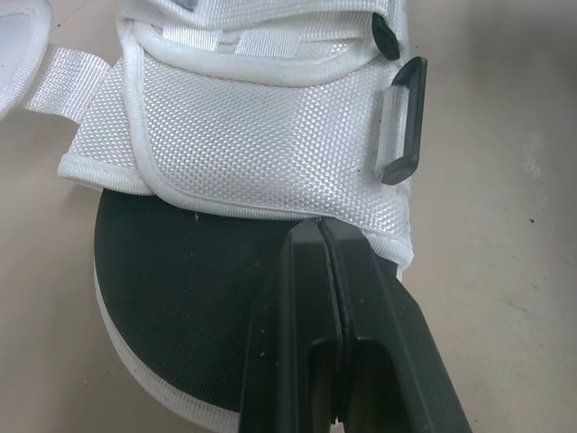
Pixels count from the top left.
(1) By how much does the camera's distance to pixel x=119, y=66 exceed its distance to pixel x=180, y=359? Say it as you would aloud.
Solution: Forty millimetres
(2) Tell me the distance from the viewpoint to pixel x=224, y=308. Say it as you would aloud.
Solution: Ninety millimetres
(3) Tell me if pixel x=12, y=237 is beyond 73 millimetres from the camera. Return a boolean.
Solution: True
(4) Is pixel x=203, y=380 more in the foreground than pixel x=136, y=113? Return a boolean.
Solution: True
